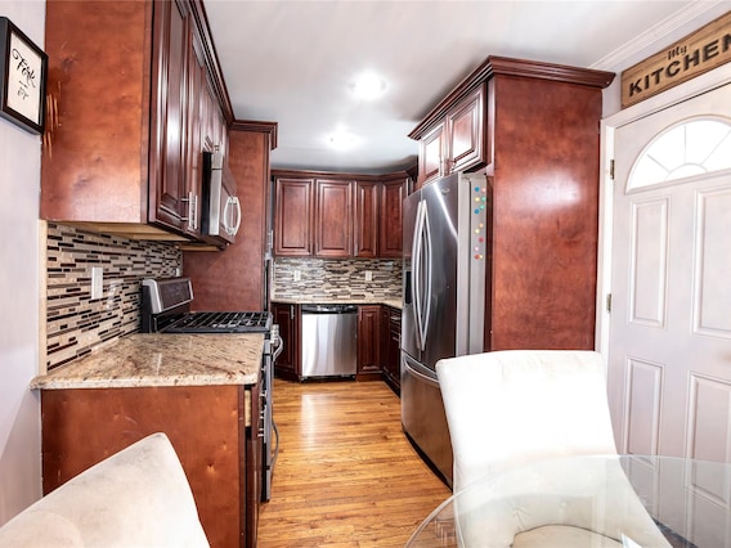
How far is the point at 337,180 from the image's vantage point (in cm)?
435

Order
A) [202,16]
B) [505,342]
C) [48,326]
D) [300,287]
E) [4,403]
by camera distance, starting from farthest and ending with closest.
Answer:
[300,287] → [505,342] → [202,16] → [48,326] → [4,403]

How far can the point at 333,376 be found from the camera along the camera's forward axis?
13.7ft

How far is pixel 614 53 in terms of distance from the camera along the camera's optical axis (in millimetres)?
2086

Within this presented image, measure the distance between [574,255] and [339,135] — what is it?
6.84ft

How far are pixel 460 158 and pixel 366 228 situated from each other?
6.94 feet

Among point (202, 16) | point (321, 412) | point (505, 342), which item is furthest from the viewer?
point (321, 412)

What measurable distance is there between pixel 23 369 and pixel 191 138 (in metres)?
1.07

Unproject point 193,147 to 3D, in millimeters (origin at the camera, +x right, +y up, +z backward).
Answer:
(-773, 568, -1720)

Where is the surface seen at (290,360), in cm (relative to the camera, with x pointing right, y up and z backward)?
(-81, -92, -412)

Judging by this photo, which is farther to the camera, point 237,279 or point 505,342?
point 237,279

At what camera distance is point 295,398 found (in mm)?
3628

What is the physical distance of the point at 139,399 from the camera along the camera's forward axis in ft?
4.01

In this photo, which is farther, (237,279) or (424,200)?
(237,279)

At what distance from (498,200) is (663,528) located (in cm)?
148

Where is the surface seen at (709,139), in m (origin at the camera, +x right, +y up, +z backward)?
(1.47, 0.58, -1.73)

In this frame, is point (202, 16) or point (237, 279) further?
point (237, 279)

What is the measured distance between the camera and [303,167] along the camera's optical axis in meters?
4.45

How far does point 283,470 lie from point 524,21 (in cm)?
267

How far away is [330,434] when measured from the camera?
9.29ft

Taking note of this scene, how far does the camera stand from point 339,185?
14.3ft

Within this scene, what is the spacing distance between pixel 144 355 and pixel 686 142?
2516 millimetres

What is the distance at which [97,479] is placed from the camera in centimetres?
50
